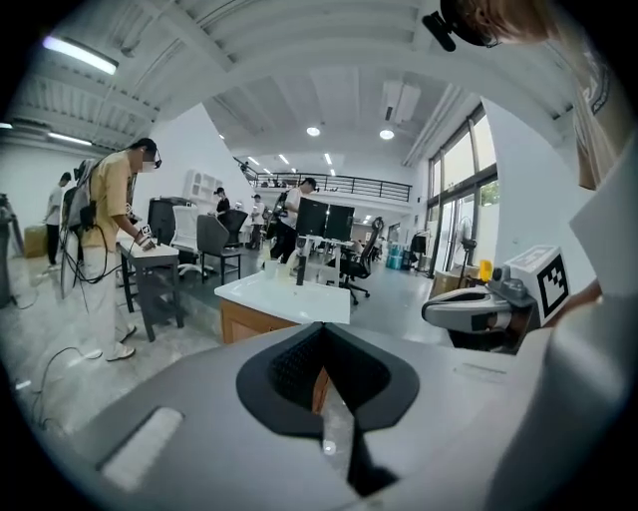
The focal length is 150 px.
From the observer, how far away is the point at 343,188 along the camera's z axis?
5.903 meters

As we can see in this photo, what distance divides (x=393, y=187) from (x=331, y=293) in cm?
614.2

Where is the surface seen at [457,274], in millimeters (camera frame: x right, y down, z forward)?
(2512, 395, 2203)

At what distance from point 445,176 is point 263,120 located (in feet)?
22.837

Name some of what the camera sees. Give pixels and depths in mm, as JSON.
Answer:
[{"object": "cabinet", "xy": [249, 321], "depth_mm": 582}]

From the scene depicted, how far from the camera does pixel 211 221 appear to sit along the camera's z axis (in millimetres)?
1291

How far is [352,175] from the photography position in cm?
580.8

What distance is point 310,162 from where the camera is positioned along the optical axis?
20.366 feet

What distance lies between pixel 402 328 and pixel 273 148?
7.613m

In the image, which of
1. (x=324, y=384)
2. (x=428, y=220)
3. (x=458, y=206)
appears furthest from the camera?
(x=428, y=220)

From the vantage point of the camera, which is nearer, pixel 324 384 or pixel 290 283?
pixel 324 384

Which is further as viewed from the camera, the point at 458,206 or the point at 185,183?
the point at 458,206

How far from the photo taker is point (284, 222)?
2.011m

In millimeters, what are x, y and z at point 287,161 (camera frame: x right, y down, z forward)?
(-1533, -4328, 6347)

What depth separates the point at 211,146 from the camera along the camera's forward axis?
2.744 meters

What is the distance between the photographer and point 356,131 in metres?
5.015

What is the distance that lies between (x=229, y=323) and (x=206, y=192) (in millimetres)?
3747

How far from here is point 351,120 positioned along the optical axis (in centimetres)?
438.8
